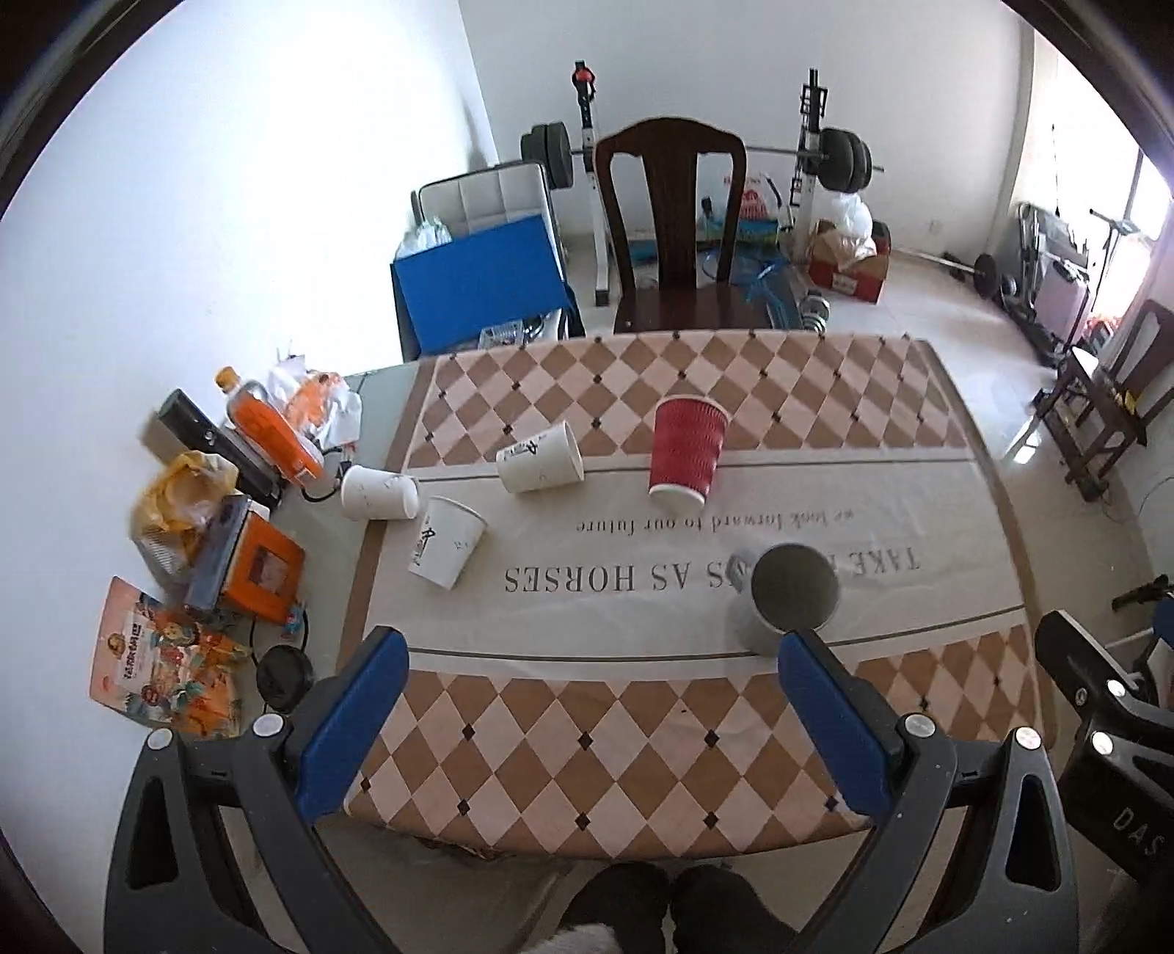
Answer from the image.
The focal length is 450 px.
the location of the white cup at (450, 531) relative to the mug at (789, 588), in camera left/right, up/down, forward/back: 33.0 centimeters left, 4.6 centimeters up and 8.7 centimeters forward
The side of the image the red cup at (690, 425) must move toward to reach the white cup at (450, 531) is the left.
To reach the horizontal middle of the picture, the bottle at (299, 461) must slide right.
